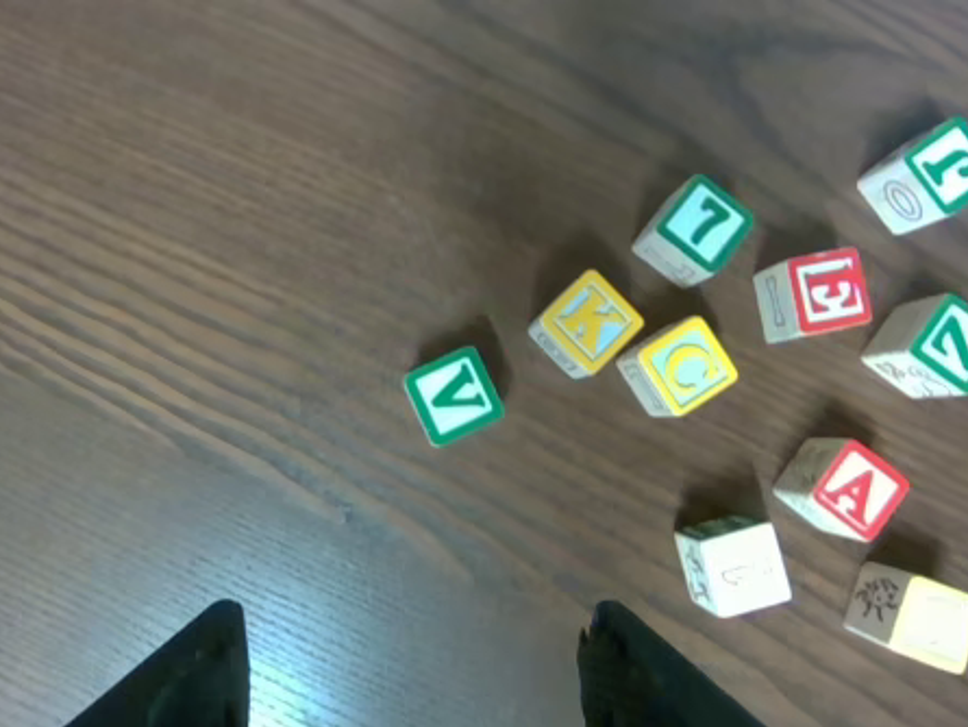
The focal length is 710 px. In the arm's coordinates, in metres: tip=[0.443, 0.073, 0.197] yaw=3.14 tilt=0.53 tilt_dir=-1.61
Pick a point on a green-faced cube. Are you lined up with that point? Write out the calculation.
Green-faced cube: at (455, 399)
Spot straight below the gripper: (394, 510)
Gap right in the image ~ 0.023 m
Gap up in the image ~ 0.045 m
Image right, in the arm's axes = (cos(yaw), sin(yaw)) = (cos(3.14), sin(3.14)) = (-1.000, 0.002)
Image up, in the arm's axes = (-sin(yaw), cos(yaw)) = (-0.002, -1.000)
Move = gap right * image right + gap up * image up = 0.023 * (-1.000, 0.002) + 0.045 * (-0.002, -1.000) = (-0.023, -0.045) m
Target = tip + move = (0.443, 0.073) + (-0.023, -0.045) = (0.420, 0.028) m
Distance to move = sqrt((-0.023)**2 + (-0.045)**2) = 0.051 m
Lined up (within 0.02 m)? 0.051 >= 0.02, so no
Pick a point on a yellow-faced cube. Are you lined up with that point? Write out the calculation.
Yellow-faced cube: at (586, 325)
Spot straight below the gripper: (394, 510)
Gap right in the image ~ 0.073 m
Gap up in the image ~ 0.074 m
Image right, in the arm's axes = (cos(yaw), sin(yaw)) = (cos(3.14), sin(3.14)) = (-1.000, 0.002)
Image up, in the arm's axes = (-sin(yaw), cos(yaw)) = (-0.002, -1.000)
Move = gap right * image right + gap up * image up = 0.073 * (-1.000, 0.002) + 0.074 * (-0.002, -1.000) = (-0.073, -0.074) m
Target = tip + move = (0.443, 0.073) + (-0.073, -0.074) = (0.370, -0.001) m
Distance to move = sqrt((-0.073)**2 + (-0.074)**2) = 0.104 m
Lined up (within 0.02 m)? 0.104 >= 0.02, so no
